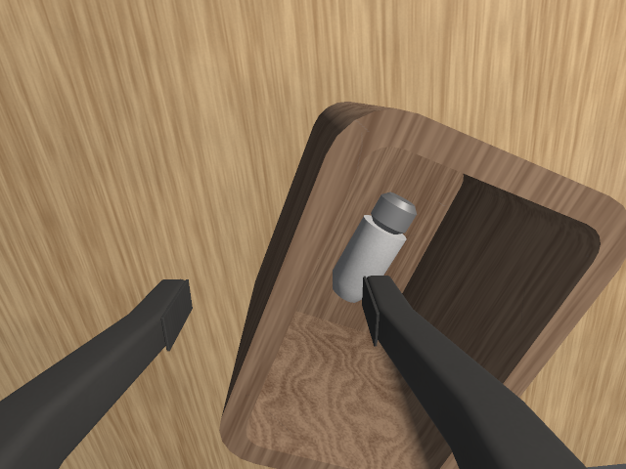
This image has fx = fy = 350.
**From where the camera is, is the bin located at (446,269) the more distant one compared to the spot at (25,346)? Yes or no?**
no

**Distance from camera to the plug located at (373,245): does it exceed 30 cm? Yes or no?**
no

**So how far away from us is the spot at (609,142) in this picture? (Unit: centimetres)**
I'd estimate 15.6 cm.

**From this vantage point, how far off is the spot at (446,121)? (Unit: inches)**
It's about 5.9 in away.

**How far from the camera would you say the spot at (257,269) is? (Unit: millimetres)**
About 173 mm.

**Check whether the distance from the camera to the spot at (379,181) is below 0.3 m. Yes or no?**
yes

